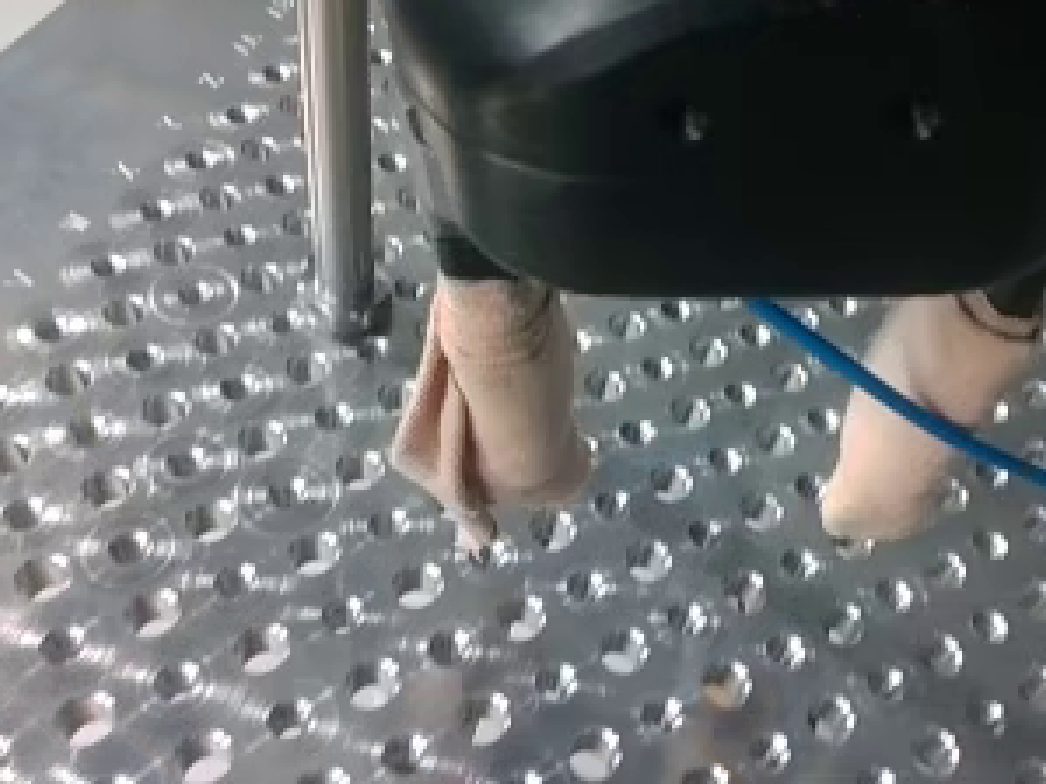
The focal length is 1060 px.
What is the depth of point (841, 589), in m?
0.216
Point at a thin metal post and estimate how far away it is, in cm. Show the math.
Position in the image: (337, 257)
Endpoints: (306, 140), (369, 138)
Span in pixels = √((369 - 306)² + (140 - 138)²) = 63 px
Physical span ≈ 1.2 cm
Depth = focal length · physical span / span in pixels = 1060 · 1.2 / 63 = 20.2 cm
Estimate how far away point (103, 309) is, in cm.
22.5
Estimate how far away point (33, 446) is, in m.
0.202
